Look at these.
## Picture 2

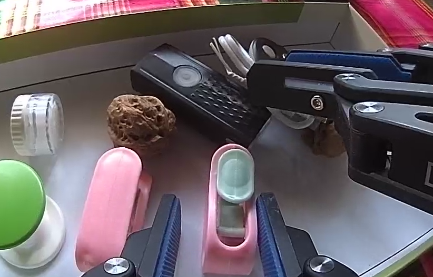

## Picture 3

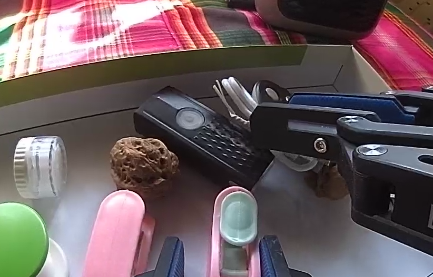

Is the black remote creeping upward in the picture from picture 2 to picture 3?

no

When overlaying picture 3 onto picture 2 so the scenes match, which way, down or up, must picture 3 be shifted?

up

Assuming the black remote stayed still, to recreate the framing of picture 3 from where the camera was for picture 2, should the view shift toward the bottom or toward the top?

toward the top

